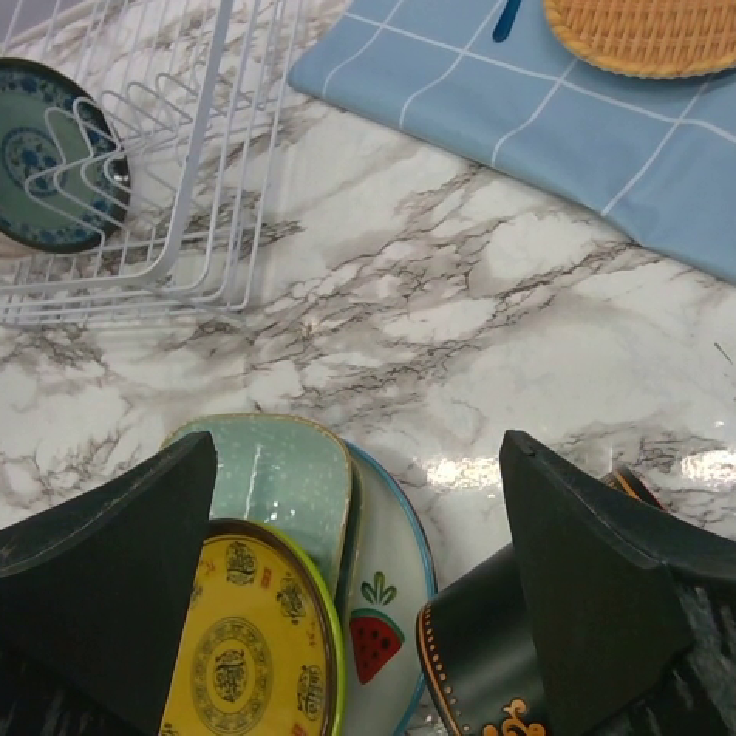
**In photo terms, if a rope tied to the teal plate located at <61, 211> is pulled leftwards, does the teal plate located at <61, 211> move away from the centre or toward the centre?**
away from the centre

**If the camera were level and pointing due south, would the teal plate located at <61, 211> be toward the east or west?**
east

